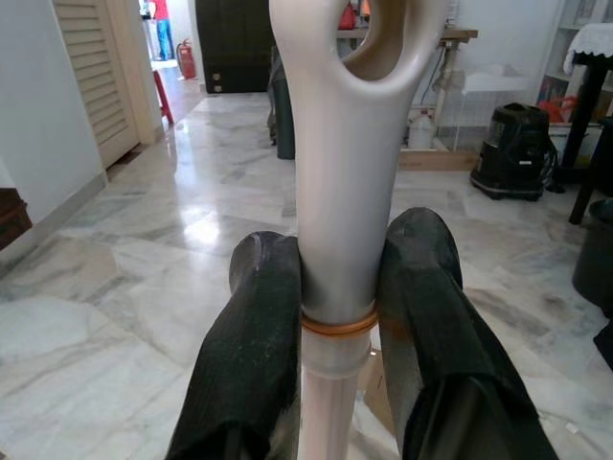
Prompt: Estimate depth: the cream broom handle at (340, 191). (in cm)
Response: 7.6 centimetres.

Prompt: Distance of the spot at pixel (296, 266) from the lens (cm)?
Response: 8.1 centimetres.

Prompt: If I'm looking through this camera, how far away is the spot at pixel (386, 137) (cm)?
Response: 7.3 centimetres.

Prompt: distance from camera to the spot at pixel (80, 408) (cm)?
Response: 93.5 centimetres.

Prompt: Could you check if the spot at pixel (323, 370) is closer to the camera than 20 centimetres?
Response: Yep.

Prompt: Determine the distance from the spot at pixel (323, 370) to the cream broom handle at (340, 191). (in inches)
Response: 2.1 inches.

